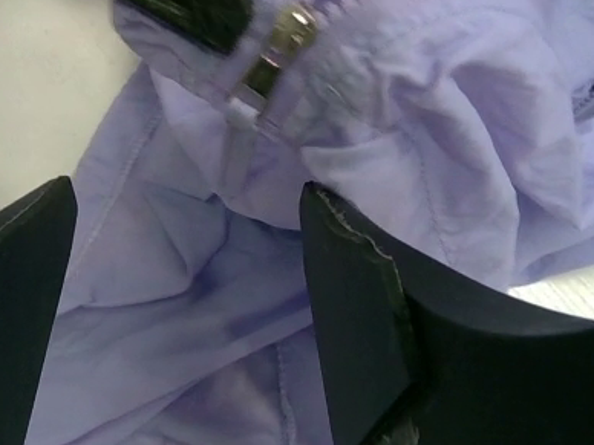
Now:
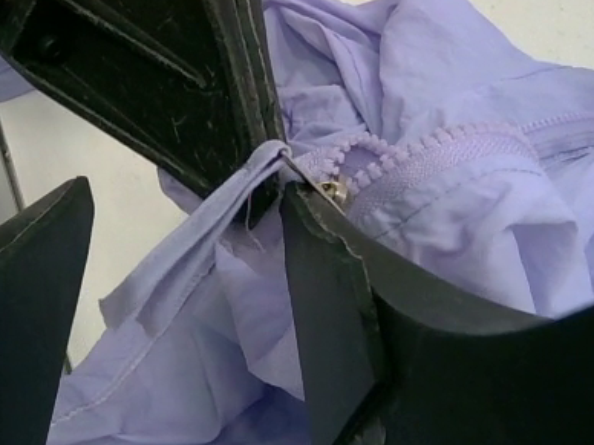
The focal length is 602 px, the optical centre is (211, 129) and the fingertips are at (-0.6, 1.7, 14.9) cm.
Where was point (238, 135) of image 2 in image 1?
out of view
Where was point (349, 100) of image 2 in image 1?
out of view
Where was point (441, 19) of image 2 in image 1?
out of view
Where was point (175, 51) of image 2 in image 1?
out of view
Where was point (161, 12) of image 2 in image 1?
out of view
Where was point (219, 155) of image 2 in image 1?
out of view
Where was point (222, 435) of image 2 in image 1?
[192, 284]
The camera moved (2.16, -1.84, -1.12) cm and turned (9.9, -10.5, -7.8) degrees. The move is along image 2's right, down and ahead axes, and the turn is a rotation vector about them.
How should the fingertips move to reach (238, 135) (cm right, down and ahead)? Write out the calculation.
In image 1: out of view, so can't triangulate
Depth by eye ≈ 14.8 cm
Right of the camera = (x - centre x) · depth / focal length = (238 - 211) · 14.8 / 602 = 0.7 cm
Down from the camera = (y - centre y) · depth / focal length = (135 - 129) · 14.8 / 602 = 0.1 cm
From the fingertips = (right, down, depth) - fingertips = (0.7, 0.1, 14.8) - (-0.6, 1.7, 14.9) = (1.3, -1.6, -0.1) cm
Would closing now pinch that exact spot? maybe
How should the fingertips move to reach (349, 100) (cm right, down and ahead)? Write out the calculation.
In image 1: out of view, so can't triangulate
Depth by eye ≈ 31.7 cm
Right of the camera = (x - centre x) · depth / focal length = (349 - 211) · 31.7 / 602 = 7.3 cm
Down from the camera = (y - centre y) · depth / focal length = (100 - 129) · 31.7 / 602 = -1.5 cm
From the fingertips = (right, down, depth) - fingertips = (7.3, -1.5, 31.7) - (-0.6, 1.7, 14.9) = (7.9, -3.2, 16.8) cm
Would closing now pinch that exact spot? no
